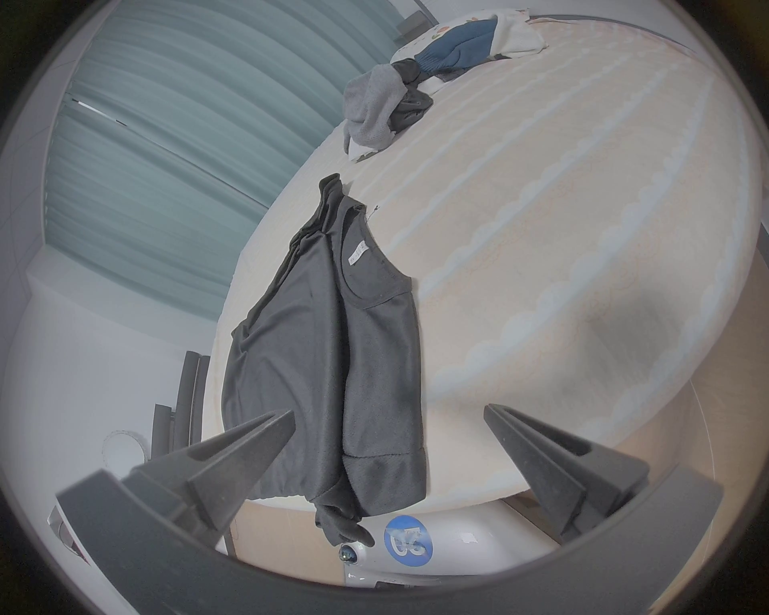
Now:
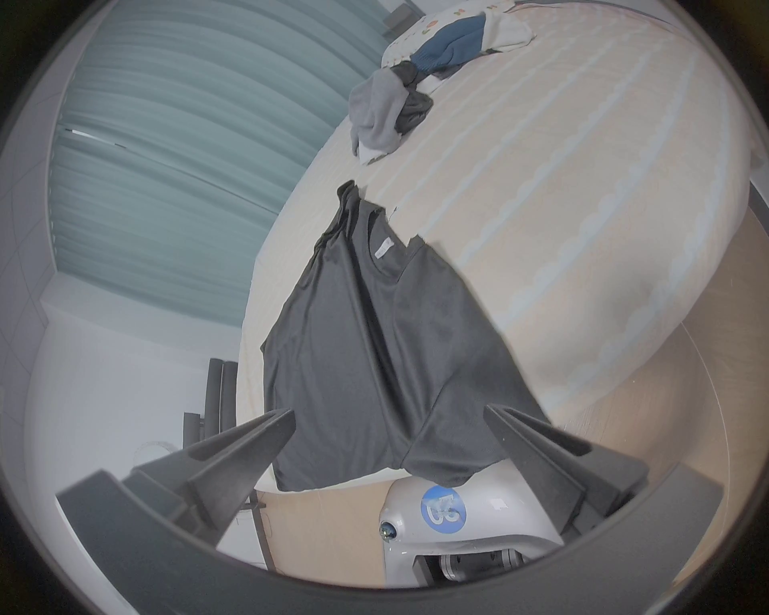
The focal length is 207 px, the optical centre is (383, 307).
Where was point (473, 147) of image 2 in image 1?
[470, 145]
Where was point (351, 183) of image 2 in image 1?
[335, 176]
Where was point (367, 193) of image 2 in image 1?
[351, 189]
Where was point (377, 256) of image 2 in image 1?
[351, 261]
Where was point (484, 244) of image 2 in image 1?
[474, 252]
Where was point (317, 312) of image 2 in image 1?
[283, 316]
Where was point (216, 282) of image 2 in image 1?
[199, 273]
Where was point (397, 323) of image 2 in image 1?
[362, 339]
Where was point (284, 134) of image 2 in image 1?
[283, 128]
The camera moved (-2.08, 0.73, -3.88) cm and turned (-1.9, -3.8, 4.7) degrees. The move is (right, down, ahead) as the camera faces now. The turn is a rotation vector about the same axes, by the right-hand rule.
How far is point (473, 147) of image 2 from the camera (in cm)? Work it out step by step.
Match in image 1: (470, 145)
Lens distortion: too large to triangulate
Depth ≈ 22.0 cm
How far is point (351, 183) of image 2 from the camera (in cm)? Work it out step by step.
Match in image 1: (335, 176)
Lens distortion: too large to triangulate
Depth ≈ 36.6 cm
